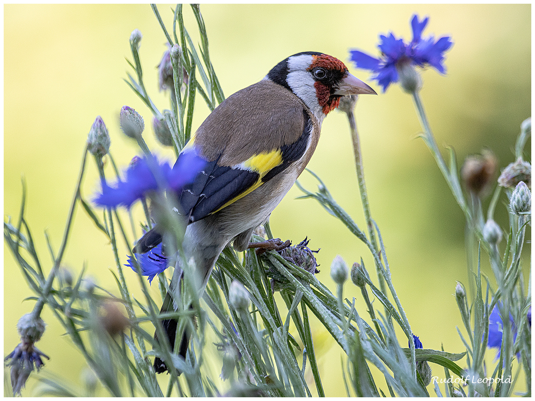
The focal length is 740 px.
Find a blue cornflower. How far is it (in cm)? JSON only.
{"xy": [148, 179], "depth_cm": 18.7}
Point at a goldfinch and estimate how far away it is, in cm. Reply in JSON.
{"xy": [253, 161], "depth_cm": 27.6}
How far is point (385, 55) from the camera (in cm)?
24.3
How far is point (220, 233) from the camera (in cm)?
27.0
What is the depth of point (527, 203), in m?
0.21
